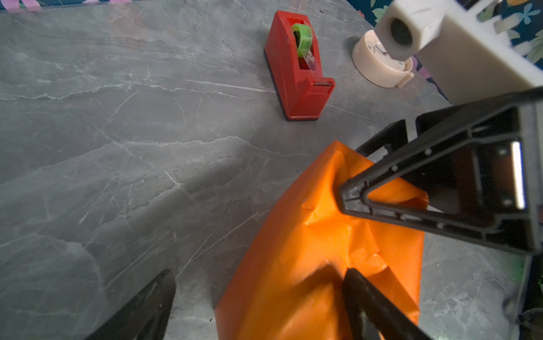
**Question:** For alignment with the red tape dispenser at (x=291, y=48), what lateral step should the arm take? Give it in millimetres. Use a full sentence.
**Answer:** To line the gripper up with the red tape dispenser at (x=291, y=48), it needs to move 49 mm to the right.

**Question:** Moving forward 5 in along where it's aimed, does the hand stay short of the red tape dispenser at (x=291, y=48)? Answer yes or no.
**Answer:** yes

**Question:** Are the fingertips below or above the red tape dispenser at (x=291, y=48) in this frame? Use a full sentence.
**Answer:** The fingertips appear below the red tape dispenser at (x=291, y=48) in the frame.

